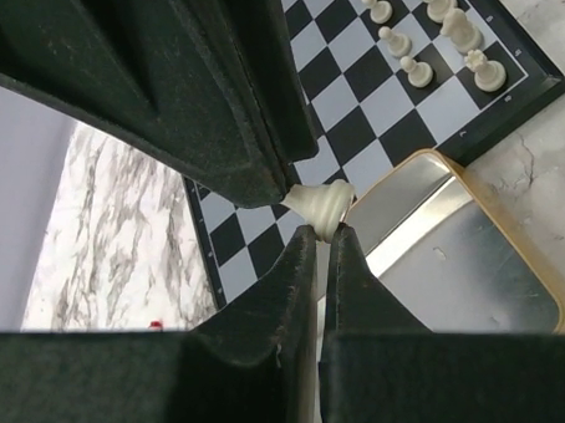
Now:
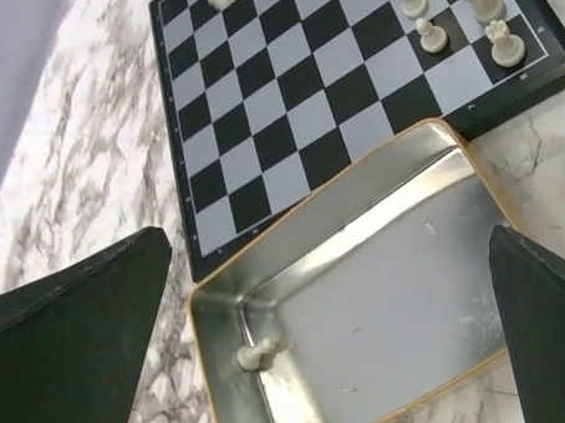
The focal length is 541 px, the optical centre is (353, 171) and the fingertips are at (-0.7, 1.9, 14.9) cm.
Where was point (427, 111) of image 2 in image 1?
[422, 143]
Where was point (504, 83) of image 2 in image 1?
[491, 108]
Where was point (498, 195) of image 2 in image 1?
[497, 216]
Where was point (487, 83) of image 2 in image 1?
[474, 110]
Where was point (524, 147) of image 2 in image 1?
[519, 165]
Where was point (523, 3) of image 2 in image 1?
[499, 29]
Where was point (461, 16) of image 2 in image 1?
[443, 50]
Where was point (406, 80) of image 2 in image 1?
[399, 116]
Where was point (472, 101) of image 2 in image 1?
[463, 128]
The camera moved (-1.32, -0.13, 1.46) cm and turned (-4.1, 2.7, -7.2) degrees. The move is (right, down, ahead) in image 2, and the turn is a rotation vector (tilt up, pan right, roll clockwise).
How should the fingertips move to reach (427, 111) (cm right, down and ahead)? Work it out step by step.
In image 1: (422, 143)
Lens distortion: small
Without the rotation = (422, 143) rotated by (4.1, -2.7, 7.2) degrees = (402, 112)
Parallax in x = 402 − 427 = -25 px
Pixels from centre = 402 − 353 = 49 px
Depth = (focal length × move right − pixels from centre × move ahead) ÷ parallax = (541 × (-1.32) − 49 × 1.46) ÷ (-25) = (-714.12 − 71.54) ÷ (-25) = -785.66 ÷ (-25) = 31.4 cm
Right of the camera = (x − centre x) × depth ÷ focal length = (427 − 353) × 31.4 ÷ 541 = 4.3 cm
Down from the camera = (y − centre y) × depth ÷ focal length = (111 − 171) × 31.4 ÷ 541 = -3.5 cm
From the fingertips = (right, down, depth) − fingertips = (4.3, -3.5, 31.4) − (-0.7, 1.9, 14.9) = (5.0, -5.4, 16.5) cm
Between the fingers? no
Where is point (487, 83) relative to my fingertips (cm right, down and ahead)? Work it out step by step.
In image 1: (474, 110)
Lens distortion: small
Without the rotation = (474, 110) rotated by (4.1, -2.7, 7.2) degrees = (458, 85)
Parallax in x = 458 − 487 = -29 px
Pixels from centre = 458 − 353 = 105 px
Depth = (focal length × move right − pixels from centre × move ahead) ÷ parallax = (541 × (-1.32) − 105 × 1.46) ÷ (-29) = (-714.12 − 153.3) ÷ (-29) = -867.42 ÷ (-29) = 29.9 cm
Right of the camera = (x − centre x) × depth ÷ focal length = (487 − 353) × 29.9 ÷ 541 = 7.4 cm
Down from the camera = (y − centre y) × depth ÷ focal length = (83 − 171) × 29.9 ÷ 541 = -4.9 cm
From the fingertips = (right, down, depth) − fingertips = (7.4, -4.9, 29.9) − (-0.7, 1.9, 14.9) = (8.1, -6.8, 15.0) cm
Between the fingers? no
